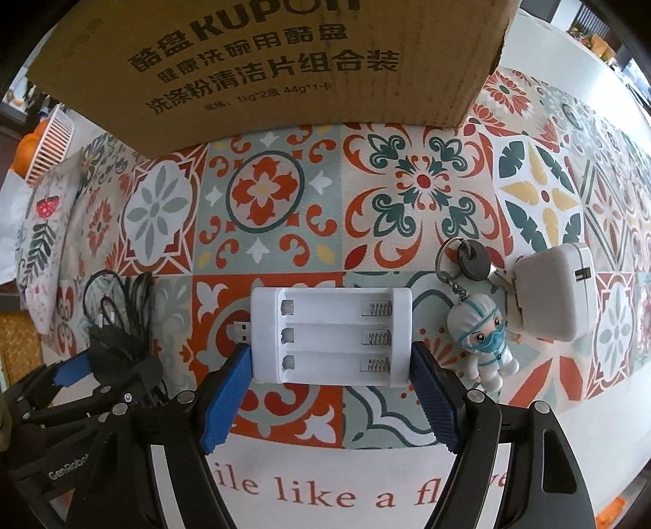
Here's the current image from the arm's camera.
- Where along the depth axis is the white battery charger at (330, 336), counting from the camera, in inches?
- ~4.5 inches.
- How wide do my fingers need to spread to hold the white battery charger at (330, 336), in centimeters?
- ~4.6 centimeters.
